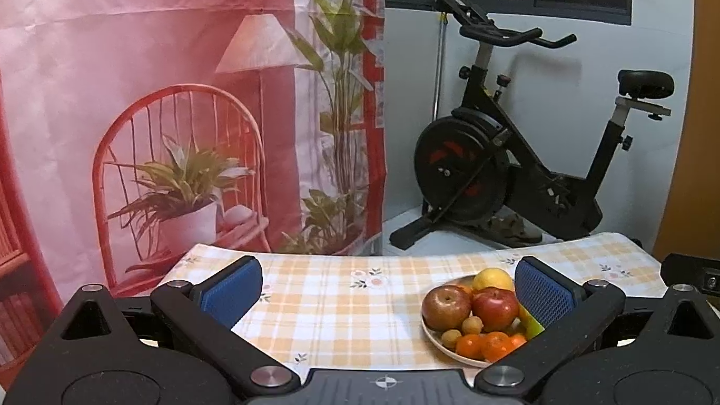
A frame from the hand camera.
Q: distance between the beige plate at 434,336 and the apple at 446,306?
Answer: roughly 0.049 metres
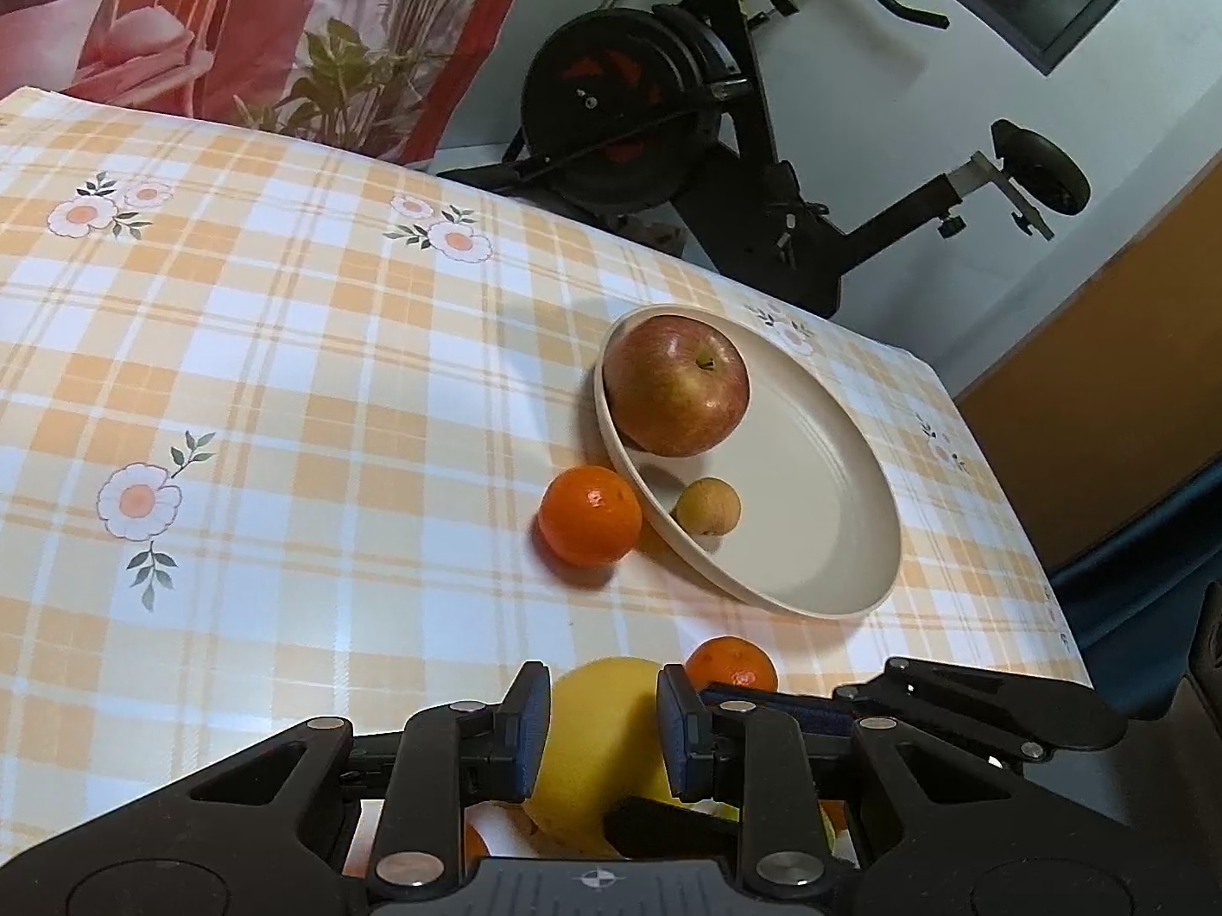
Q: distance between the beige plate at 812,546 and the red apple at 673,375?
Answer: roughly 0.133 metres
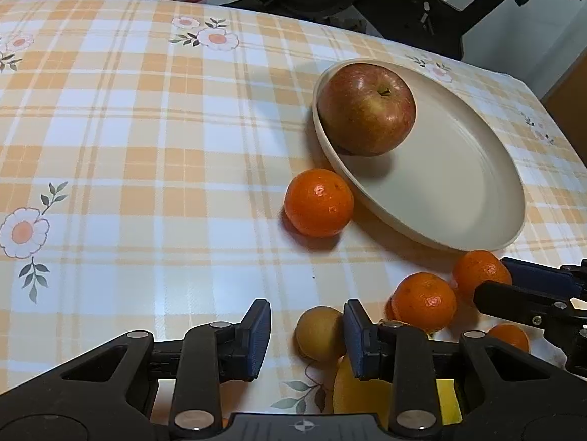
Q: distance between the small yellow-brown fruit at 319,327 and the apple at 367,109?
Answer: roughly 0.132 metres
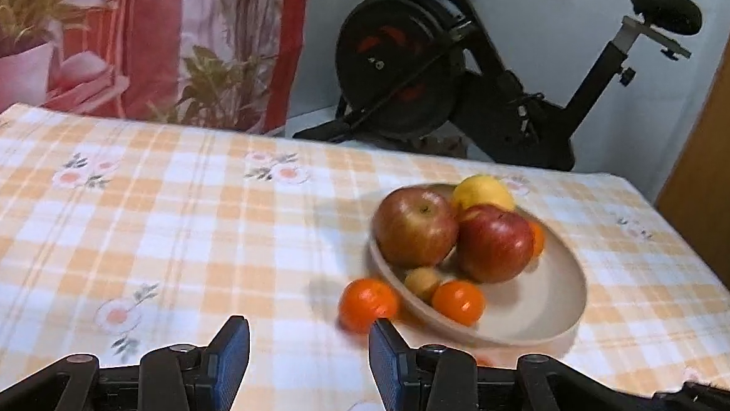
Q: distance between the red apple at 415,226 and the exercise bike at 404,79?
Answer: roughly 1.163 metres
